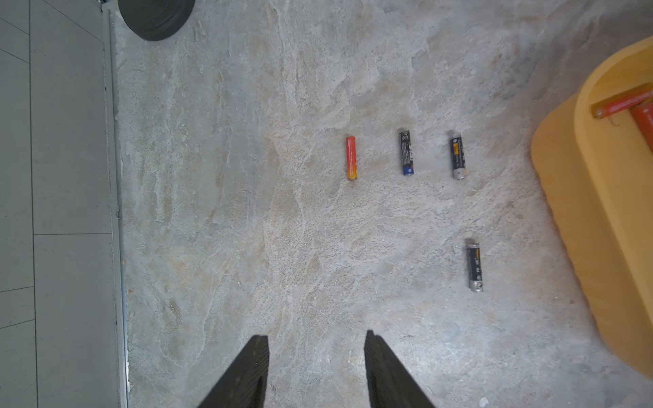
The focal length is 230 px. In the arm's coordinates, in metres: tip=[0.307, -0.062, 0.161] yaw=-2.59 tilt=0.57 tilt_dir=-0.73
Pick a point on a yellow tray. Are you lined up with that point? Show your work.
Yellow tray: pixel (583, 196)
Where the gripper would land: (345, 273)
Error right in the picture ~ 0.180 m
Error up in the picture ~ 0.066 m
Picture right, in the arm's axes = (cos(yaw), sin(yaw)) = (cos(-2.59), sin(-2.59)) = (-0.852, -0.524)
Picture up, in the arm's axes = (-sin(yaw), cos(yaw)) = (0.524, -0.852)
Move = error right * picture right + error up * picture up = 0.180 * (-0.852, -0.524) + 0.066 * (0.524, -0.852) = (-0.119, -0.151) m
New position = tip + move = (0.307, -0.062) + (-0.119, -0.151) = (0.188, -0.213) m
Distance to move = sqrt((-0.119)**2 + (-0.151)**2) = 0.192 m
Lined up (within 0.02 m)? 0.192 >= 0.02, so no
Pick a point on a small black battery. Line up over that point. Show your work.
Small black battery: pixel (404, 135)
Where the gripper would land: (345, 273)
Error right in the picture ~ 0.062 m
Error up in the picture ~ 0.132 m
Picture right, in the arm's axes = (cos(yaw), sin(yaw)) = (cos(-2.59), sin(-2.59)) = (-0.852, -0.524)
Picture up, in the arm's axes = (-sin(yaw), cos(yaw)) = (0.524, -0.852)
Move = error right * picture right + error up * picture up = 0.062 * (-0.852, -0.524) + 0.132 * (0.524, -0.852) = (0.016, -0.145) m
New position = tip + move = (0.307, -0.062) + (0.016, -0.145) = (0.323, -0.207) m
Distance to move = sqrt(0.016**2 + (-0.145)**2) = 0.146 m
Lined up to begin with (within 0.02 m)? 0.146 >= 0.02, so no
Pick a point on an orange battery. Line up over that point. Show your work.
Orange battery: pixel (352, 169)
Where the gripper would land: (345, 273)
Error right in the picture ~ 0.010 m
Error up in the picture ~ 0.102 m
Picture right, in the arm's axes = (cos(yaw), sin(yaw)) = (cos(-2.59), sin(-2.59)) = (-0.852, -0.524)
Picture up, in the arm's axes = (-sin(yaw), cos(yaw)) = (0.524, -0.852)
Move = error right * picture right + error up * picture up = 0.010 * (-0.852, -0.524) + 0.102 * (0.524, -0.852) = (0.045, -0.092) m
New position = tip + move = (0.307, -0.062) + (0.045, -0.092) = (0.352, -0.154) m
Distance to move = sqrt(0.045**2 + (-0.092)**2) = 0.102 m
Lined up to begin with (within 0.02 m)? 0.102 >= 0.02, so no
